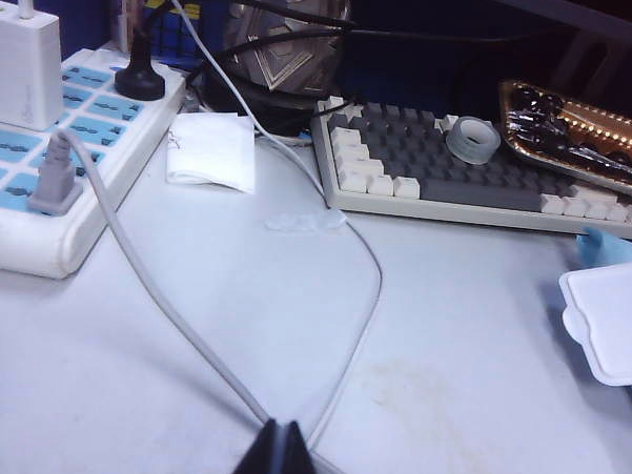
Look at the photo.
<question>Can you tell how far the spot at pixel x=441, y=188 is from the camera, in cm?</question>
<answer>roughly 40.8 centimetres</answer>
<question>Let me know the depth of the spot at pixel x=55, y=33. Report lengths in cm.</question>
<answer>roughly 30.8 centimetres</answer>
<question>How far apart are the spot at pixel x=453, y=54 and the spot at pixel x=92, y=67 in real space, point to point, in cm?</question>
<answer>roughly 39.4 centimetres</answer>
